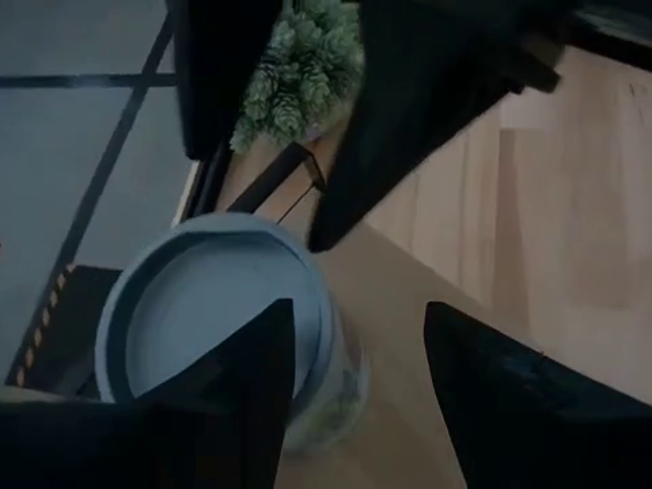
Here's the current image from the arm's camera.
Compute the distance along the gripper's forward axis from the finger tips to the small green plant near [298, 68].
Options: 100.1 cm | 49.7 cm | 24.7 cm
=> 24.7 cm
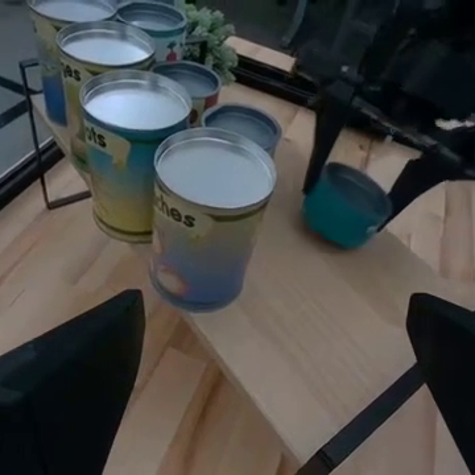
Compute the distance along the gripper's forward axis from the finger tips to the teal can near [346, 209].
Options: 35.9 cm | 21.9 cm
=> 21.9 cm
